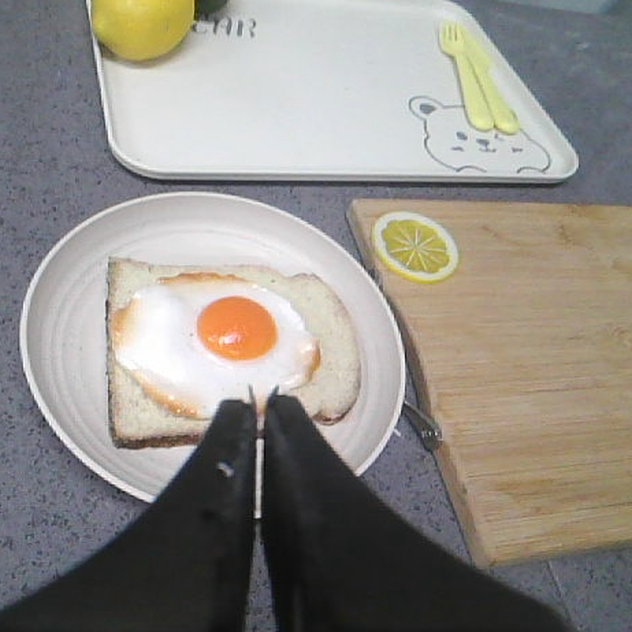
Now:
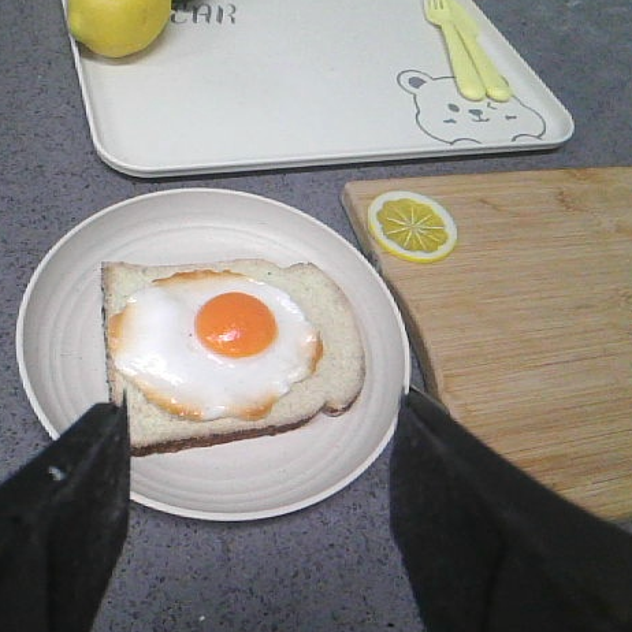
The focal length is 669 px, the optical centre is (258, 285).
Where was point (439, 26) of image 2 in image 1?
[453, 57]
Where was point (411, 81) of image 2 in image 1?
[422, 107]
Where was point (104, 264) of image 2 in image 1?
[111, 259]
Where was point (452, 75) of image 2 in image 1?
[462, 105]
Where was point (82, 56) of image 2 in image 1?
[103, 57]
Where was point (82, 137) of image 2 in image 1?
[97, 134]
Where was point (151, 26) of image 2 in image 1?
[172, 34]
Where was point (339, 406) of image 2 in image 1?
[333, 416]
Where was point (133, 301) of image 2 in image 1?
[138, 297]
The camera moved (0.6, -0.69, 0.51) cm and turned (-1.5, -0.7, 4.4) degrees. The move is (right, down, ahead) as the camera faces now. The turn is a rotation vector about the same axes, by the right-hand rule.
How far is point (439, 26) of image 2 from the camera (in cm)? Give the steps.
Same point in image 1: (453, 57)
Lens distortion: small
With the camera's turn undone = (453, 57) rotated by (1.5, 0.7, -4.4) degrees = (445, 22)
Disparity in x = 445 - 439 = 6 px, too small to triangulate
Estimated depth ≈ 60.6 cm
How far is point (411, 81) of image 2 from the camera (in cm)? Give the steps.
Same point in image 1: (422, 107)
Lens distortion: small
With the camera's turn undone = (422, 107) rotated by (1.5, 0.7, -4.4) degrees = (417, 75)
Disparity in x = 417 - 411 = 6 px, too small to triangulate
Estimated depth ≈ 55.2 cm
